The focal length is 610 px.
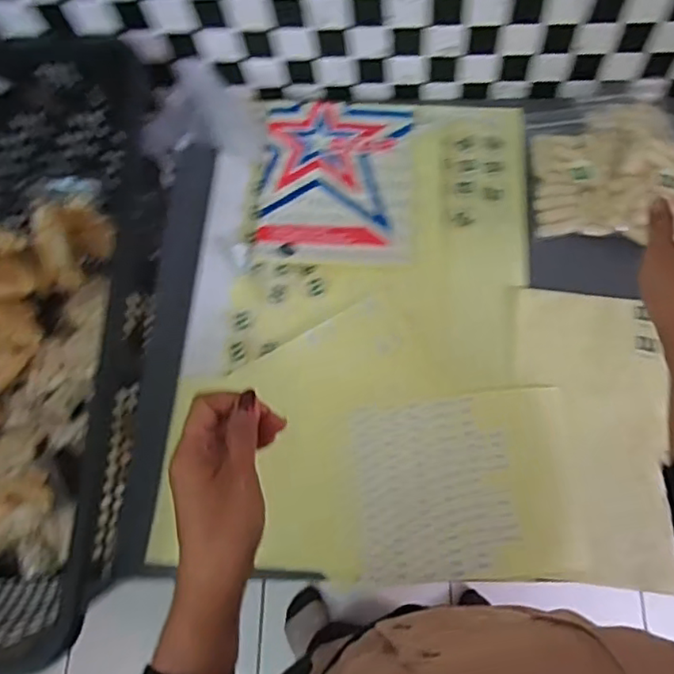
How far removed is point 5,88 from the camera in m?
0.682

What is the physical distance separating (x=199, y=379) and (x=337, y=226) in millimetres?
201

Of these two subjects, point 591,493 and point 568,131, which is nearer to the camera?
point 591,493

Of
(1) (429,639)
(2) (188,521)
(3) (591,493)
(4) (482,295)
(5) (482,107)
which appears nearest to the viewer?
(1) (429,639)

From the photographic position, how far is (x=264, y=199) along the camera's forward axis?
0.638m

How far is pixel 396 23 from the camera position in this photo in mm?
580

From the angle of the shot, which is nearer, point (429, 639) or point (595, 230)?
point (429, 639)

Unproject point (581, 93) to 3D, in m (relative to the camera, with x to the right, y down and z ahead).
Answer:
(0.270, -0.269, 0.645)

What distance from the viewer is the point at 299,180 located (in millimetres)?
644

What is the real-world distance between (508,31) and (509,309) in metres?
0.272

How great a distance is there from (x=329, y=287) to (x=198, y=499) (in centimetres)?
27.5

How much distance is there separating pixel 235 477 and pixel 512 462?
0.262 meters

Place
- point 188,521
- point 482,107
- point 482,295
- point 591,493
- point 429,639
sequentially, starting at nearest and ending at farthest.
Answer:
point 429,639
point 188,521
point 591,493
point 482,295
point 482,107

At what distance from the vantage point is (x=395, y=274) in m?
0.595

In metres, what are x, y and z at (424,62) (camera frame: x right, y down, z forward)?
(0.092, -0.284, 0.619)

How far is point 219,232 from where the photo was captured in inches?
24.62

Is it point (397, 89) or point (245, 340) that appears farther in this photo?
point (397, 89)

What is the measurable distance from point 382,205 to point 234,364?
0.220m

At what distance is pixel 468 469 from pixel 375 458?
0.083 meters

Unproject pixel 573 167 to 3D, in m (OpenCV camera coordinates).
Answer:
(0.236, -0.169, 0.585)

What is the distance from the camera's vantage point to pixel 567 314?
559 mm

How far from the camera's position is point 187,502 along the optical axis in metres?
0.382

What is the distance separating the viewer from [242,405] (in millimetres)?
413
